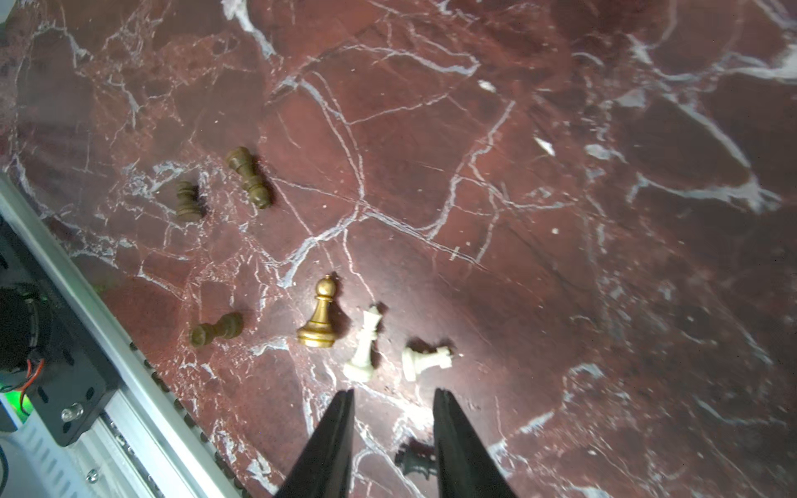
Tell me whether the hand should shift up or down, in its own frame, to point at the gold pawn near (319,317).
Down
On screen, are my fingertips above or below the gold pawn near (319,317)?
Below
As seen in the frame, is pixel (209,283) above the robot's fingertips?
Yes
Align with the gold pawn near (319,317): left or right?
Left
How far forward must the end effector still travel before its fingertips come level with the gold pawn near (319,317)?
7.8 cm
